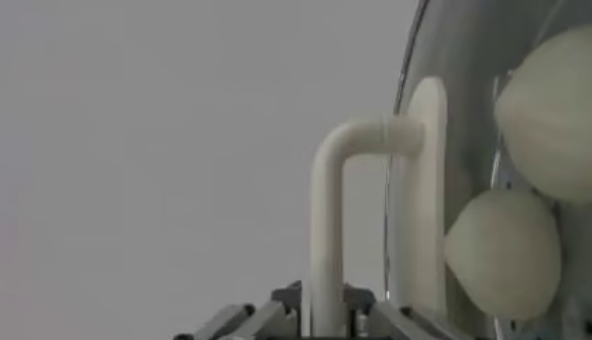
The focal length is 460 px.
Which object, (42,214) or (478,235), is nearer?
(478,235)

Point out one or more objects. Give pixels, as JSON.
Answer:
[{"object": "glass lid", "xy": [469, 29]}]

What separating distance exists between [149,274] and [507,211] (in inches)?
14.93

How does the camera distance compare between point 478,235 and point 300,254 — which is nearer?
point 478,235

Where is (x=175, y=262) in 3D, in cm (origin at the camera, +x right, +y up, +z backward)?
(-13.3, -10.3, -50.5)

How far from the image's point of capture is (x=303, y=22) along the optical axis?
0.536 m

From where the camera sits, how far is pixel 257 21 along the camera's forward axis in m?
0.533

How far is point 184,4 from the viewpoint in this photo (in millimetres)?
531

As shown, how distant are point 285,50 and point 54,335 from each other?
1.330 ft

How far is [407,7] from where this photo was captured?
544 mm

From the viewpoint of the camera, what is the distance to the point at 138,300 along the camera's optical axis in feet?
1.642

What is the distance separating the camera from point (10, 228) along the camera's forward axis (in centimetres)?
49.5

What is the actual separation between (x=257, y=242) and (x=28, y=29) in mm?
350

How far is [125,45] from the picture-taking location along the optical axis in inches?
20.52

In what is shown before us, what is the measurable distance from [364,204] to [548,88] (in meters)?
0.328

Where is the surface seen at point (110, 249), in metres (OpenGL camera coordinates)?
(-0.203, -0.087, -0.501)

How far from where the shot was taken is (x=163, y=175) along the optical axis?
511 millimetres
